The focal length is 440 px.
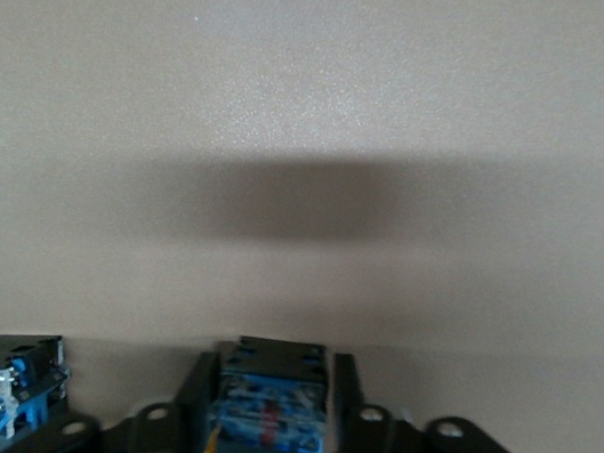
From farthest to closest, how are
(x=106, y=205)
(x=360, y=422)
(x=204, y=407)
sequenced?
(x=106, y=205) → (x=204, y=407) → (x=360, y=422)

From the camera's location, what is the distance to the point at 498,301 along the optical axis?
15.6 centimetres

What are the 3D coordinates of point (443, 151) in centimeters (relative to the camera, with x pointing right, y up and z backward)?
(4.8, 2.6, -14.9)

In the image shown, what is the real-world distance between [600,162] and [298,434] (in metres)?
0.133

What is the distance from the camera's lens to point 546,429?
162 mm

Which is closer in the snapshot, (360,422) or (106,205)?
(360,422)

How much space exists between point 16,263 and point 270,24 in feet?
0.420

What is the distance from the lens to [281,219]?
0.157 m

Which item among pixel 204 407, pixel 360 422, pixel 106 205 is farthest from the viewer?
pixel 106 205

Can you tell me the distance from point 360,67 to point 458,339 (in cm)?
10.2

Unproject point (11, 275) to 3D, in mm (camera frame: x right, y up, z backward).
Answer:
(-110, -19, -168)

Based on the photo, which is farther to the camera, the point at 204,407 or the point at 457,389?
the point at 457,389

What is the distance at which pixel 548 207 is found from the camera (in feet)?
0.490

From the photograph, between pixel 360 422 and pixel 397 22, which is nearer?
pixel 360 422

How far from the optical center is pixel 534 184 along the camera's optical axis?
148 millimetres

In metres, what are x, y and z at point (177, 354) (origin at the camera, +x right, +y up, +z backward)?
(-0.047, -0.048, -0.168)

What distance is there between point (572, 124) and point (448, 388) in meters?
0.102

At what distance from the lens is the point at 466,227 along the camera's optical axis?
6.00 inches

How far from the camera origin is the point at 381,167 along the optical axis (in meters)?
0.151

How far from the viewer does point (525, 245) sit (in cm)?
15.2

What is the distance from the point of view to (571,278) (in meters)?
0.153
